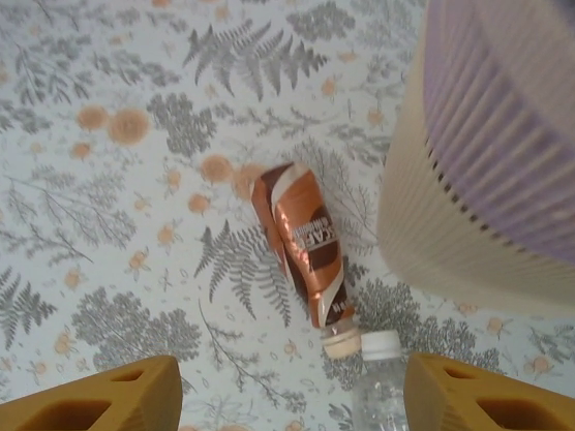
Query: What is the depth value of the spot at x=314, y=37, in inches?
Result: about 17.7 inches
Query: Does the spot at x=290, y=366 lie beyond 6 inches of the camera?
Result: yes
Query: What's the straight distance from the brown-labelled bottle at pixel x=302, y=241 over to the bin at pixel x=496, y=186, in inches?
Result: about 7.5 inches
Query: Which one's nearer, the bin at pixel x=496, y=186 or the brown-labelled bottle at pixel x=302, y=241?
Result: the bin
